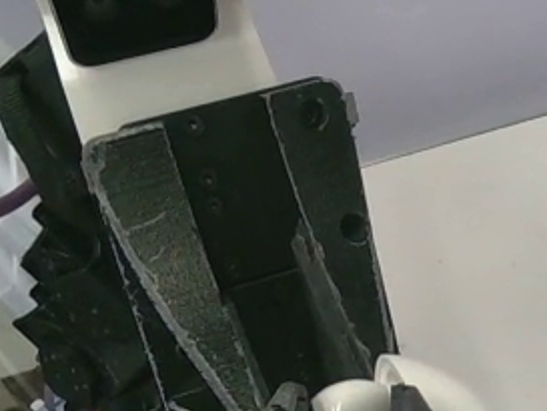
Estimate the real-world distance between the spot at pixel (103,397) and the spot at pixel (71,261). Tell me briefly. Answer: That's roughly 13 cm.
Say which is nearer to the lens: the spot at pixel (371,65) or the spot at pixel (103,397). Tell me briefly. Answer: The spot at pixel (103,397) is nearer the lens.
Calculate the distance from the spot at pixel (17,375) to the spot at pixel (141,145). Tell me briefly. Answer: It comes to 61 cm.
Q: distance between the spot at pixel (543,11) and the spot at pixel (519,19)? Tell me briefly. Answer: Around 2 cm, point to point.
Can you tell if the spot at pixel (17,375) is closer to the camera than the spot at pixel (71,261)? (Y/N) Answer: N
